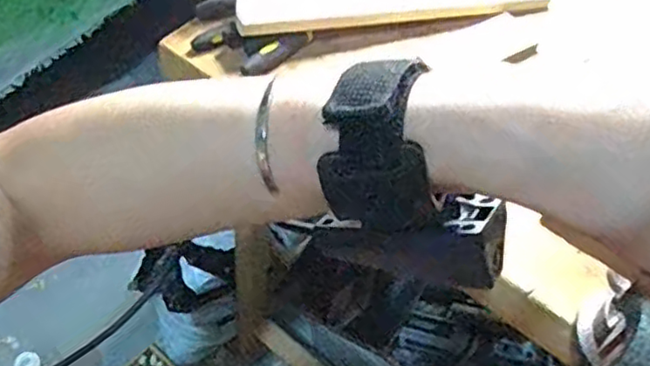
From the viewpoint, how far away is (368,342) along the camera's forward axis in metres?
0.814

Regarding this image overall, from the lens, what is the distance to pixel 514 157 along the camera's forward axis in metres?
0.206

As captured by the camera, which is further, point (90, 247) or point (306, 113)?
point (90, 247)

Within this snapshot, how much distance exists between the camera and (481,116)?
0.676 ft

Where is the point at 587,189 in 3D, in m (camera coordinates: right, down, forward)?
(0.074, 0.003, 0.202)

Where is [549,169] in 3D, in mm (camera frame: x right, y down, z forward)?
(64, -3, 205)

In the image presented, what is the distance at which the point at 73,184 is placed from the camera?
248 millimetres

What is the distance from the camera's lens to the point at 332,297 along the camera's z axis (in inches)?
31.14

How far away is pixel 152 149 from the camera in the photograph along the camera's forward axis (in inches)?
9.84

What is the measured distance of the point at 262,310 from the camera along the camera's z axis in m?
0.806

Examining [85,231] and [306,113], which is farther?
[85,231]

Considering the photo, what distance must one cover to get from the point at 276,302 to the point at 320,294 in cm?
5.8

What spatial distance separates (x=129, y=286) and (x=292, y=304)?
0.206 m

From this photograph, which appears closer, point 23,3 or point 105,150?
point 105,150

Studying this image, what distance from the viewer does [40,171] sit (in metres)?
0.246

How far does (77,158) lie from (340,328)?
60.6 centimetres

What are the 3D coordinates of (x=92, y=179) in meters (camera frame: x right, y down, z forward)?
(-0.094, -0.001, 0.250)

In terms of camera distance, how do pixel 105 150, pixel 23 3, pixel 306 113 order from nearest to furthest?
pixel 306 113, pixel 105 150, pixel 23 3

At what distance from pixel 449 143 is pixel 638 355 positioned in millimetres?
120

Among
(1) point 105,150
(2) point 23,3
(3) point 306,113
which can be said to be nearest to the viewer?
(3) point 306,113

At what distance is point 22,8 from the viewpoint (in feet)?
3.107

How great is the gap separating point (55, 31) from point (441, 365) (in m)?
0.786

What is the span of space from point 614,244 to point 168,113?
0.156 meters
